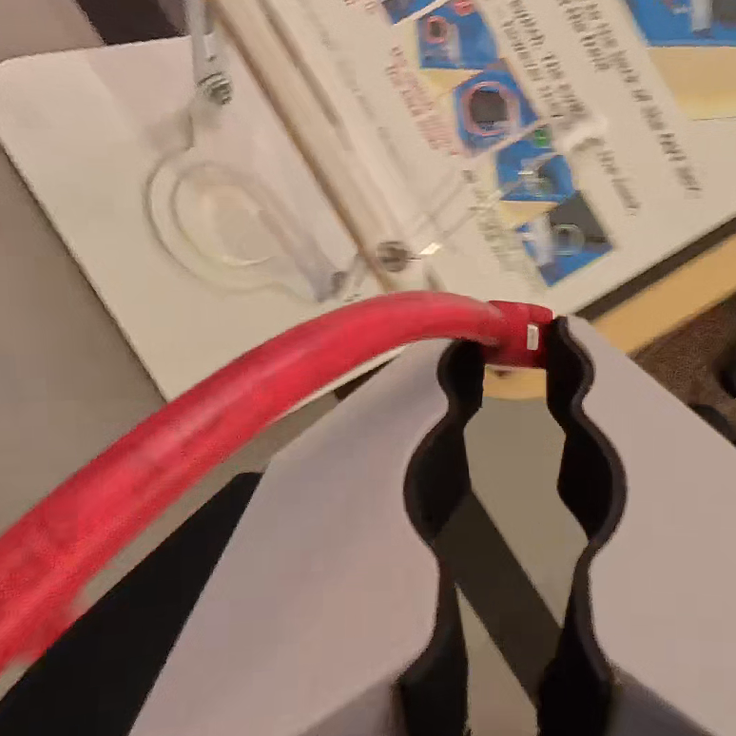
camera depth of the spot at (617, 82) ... 11.1in
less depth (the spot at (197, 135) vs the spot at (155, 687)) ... the spot at (155, 687)
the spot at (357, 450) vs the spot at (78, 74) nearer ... the spot at (357, 450)
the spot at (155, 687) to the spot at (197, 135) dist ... 17.2in
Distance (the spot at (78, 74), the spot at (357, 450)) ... 16.6in
